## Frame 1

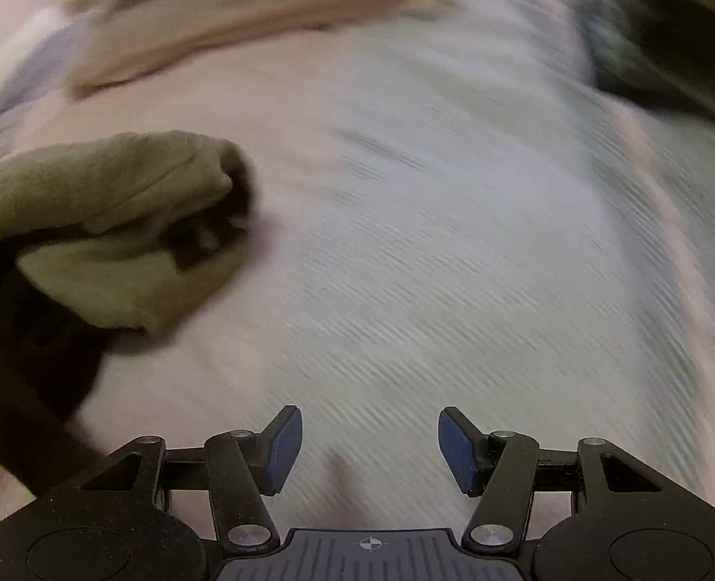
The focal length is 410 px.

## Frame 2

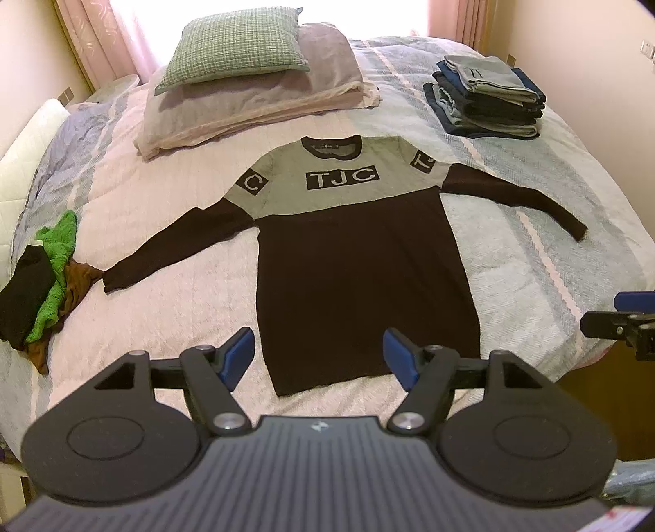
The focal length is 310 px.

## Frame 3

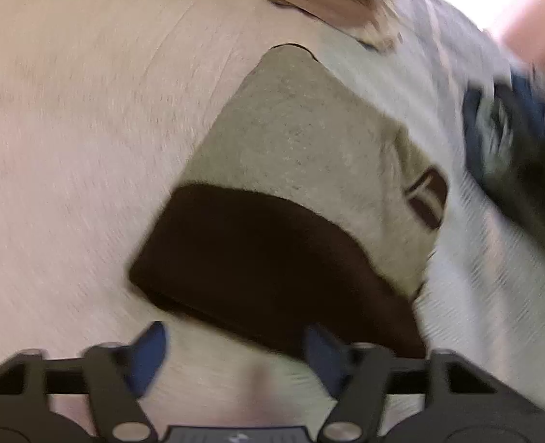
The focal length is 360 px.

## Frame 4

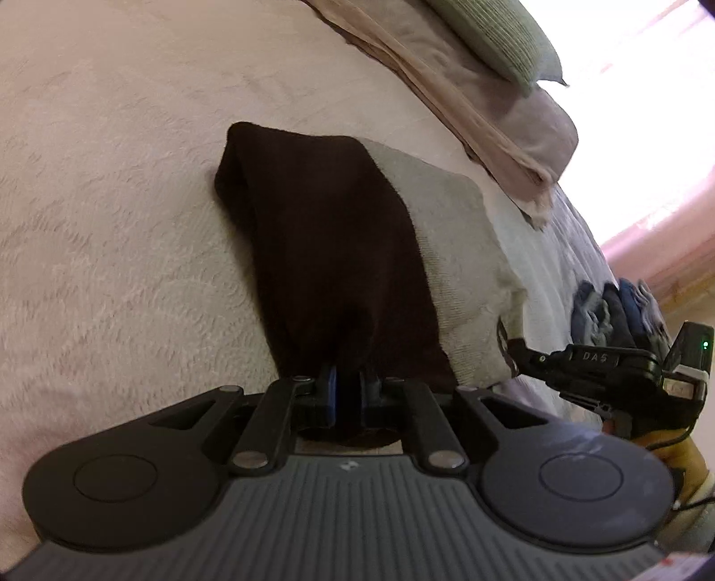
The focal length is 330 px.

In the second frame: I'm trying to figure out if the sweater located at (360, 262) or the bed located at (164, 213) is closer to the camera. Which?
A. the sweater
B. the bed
A. the sweater
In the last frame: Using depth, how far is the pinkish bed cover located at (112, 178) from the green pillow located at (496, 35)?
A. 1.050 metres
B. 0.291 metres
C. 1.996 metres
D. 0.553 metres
D. 0.553 metres
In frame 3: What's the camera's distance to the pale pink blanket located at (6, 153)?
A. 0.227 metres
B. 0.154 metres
A. 0.227 metres
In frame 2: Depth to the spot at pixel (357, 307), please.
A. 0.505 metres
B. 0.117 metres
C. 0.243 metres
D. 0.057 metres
A. 0.505 metres
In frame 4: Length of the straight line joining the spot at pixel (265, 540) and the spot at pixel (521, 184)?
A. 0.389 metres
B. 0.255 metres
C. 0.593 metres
C. 0.593 metres
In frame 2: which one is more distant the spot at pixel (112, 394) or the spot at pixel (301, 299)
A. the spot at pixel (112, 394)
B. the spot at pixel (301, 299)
B. the spot at pixel (301, 299)
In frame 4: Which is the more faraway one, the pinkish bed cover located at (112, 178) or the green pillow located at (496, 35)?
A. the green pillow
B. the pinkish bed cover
A. the green pillow
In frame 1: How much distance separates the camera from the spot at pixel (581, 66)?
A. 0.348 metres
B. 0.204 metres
A. 0.348 metres
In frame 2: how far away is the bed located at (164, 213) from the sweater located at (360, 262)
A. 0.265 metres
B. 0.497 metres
B. 0.497 metres
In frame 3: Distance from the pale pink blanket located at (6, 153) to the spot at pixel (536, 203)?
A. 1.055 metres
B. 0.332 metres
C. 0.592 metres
C. 0.592 metres
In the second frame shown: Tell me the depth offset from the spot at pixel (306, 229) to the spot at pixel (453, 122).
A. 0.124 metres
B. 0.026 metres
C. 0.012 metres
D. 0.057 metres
A. 0.124 metres
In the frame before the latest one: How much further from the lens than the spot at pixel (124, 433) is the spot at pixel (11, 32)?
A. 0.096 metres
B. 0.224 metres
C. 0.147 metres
B. 0.224 metres
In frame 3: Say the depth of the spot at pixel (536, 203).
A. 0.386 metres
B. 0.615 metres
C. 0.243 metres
A. 0.386 metres
